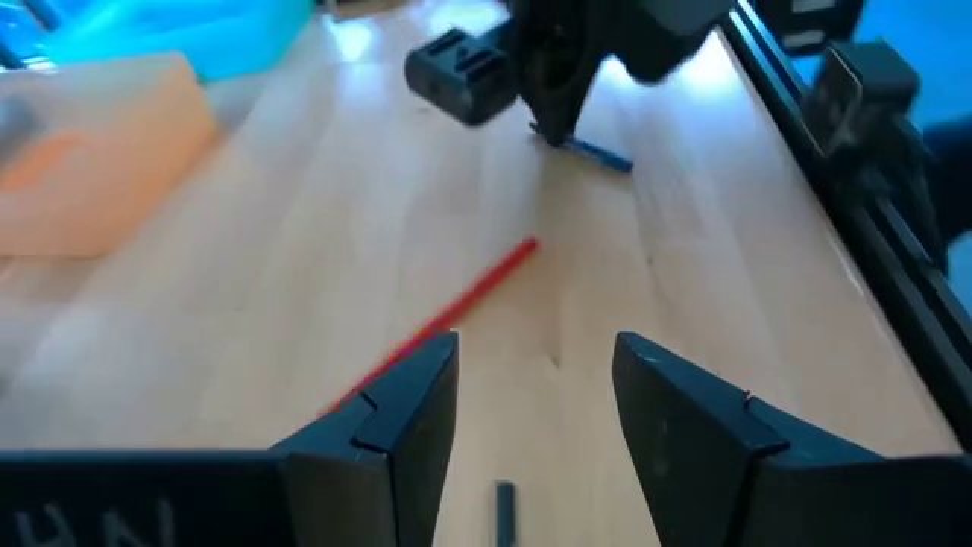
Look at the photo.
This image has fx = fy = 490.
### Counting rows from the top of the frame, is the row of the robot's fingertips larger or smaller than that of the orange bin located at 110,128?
larger

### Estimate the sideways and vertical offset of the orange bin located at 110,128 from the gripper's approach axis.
left 29.1 centimetres, up 3.7 centimetres

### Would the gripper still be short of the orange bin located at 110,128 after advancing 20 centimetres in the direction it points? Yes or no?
yes

